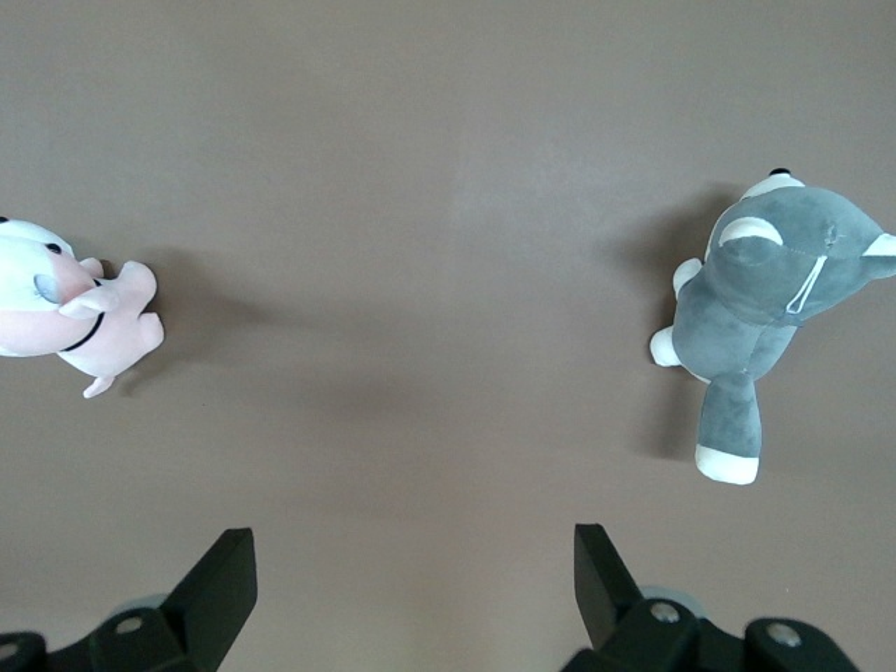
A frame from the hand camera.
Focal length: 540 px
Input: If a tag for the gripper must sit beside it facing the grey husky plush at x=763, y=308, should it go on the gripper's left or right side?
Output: right
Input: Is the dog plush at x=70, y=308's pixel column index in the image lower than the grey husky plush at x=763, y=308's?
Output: yes
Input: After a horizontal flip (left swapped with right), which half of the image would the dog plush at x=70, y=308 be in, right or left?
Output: right
